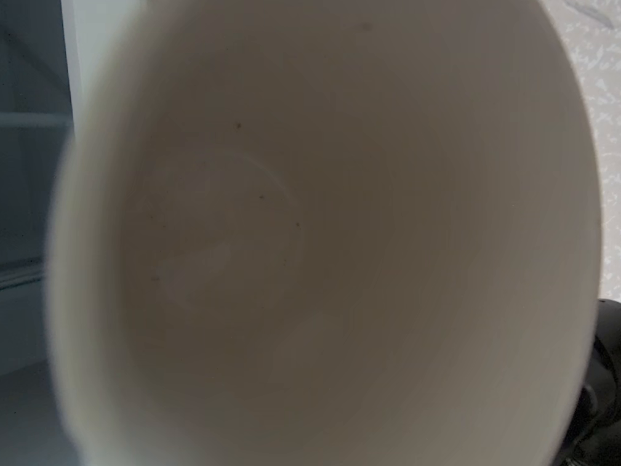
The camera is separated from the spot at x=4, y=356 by 222.0 centimetres.
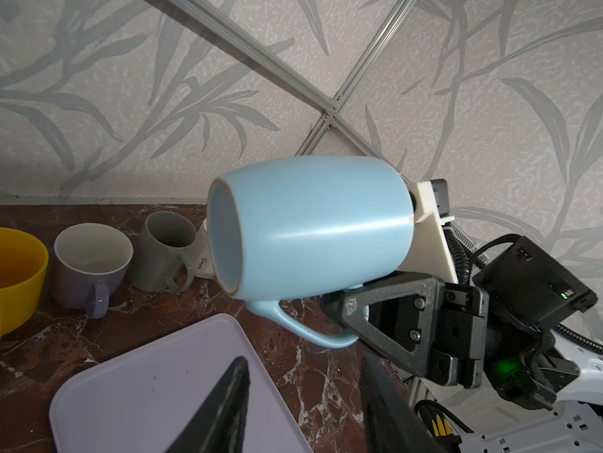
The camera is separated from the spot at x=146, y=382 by 35.8 centimetres.
